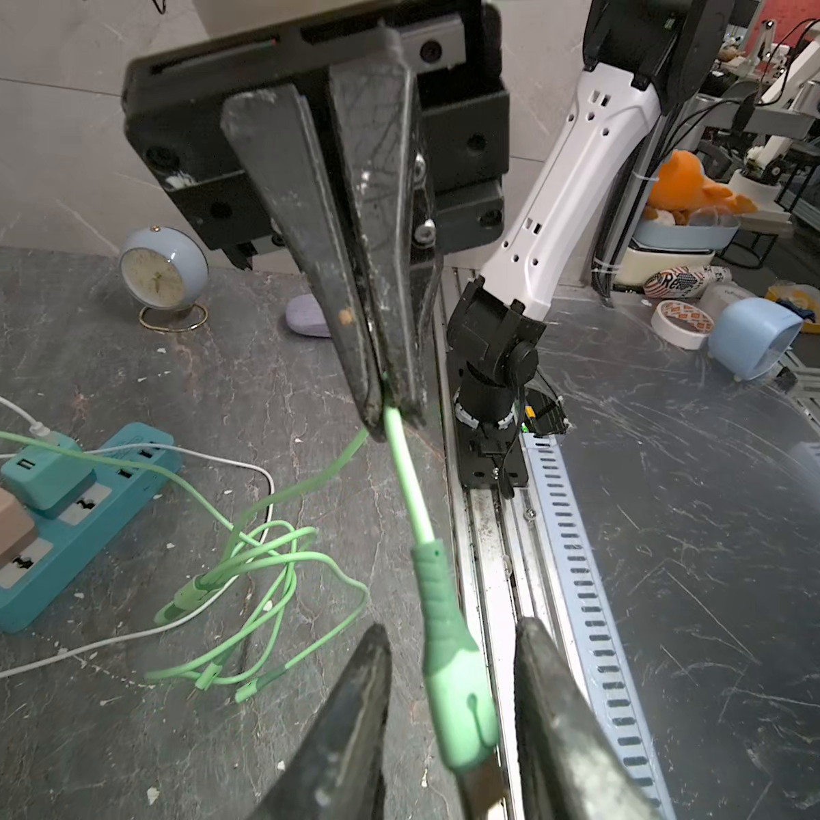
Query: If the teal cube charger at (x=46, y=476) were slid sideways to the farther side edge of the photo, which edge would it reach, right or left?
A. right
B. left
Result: A. right
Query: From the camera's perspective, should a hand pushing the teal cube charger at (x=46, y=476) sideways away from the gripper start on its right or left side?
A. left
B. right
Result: B. right
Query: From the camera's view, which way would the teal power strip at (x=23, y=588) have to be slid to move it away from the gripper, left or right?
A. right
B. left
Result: B. left
